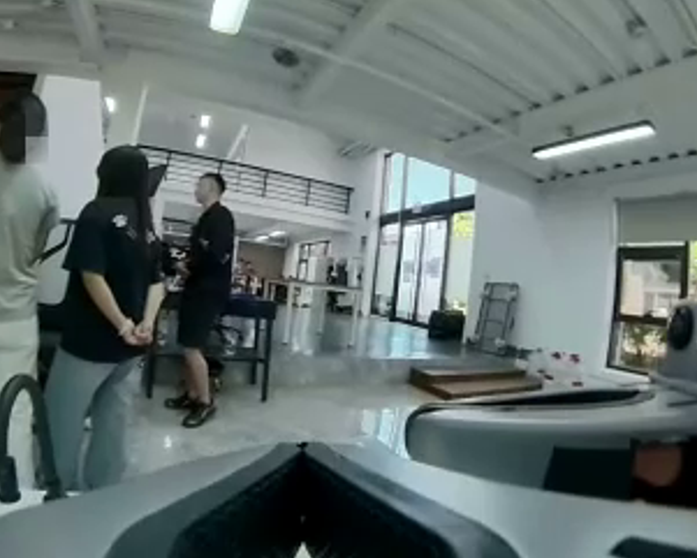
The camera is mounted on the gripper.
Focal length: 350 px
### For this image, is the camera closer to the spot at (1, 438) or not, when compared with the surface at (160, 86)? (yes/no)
Yes

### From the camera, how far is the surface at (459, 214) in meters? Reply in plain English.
5.19 m from the camera.

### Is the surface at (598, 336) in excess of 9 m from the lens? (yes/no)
No

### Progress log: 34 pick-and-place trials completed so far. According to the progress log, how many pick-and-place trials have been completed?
The log says 34 pick-and-place trials have been completed.

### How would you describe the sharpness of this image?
Somewhat soft and blurry

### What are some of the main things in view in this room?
People, a dark table, an upper railing, tall windows, ceiling lights, wooden steps, a folded ladder-like frame

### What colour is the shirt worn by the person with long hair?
Black

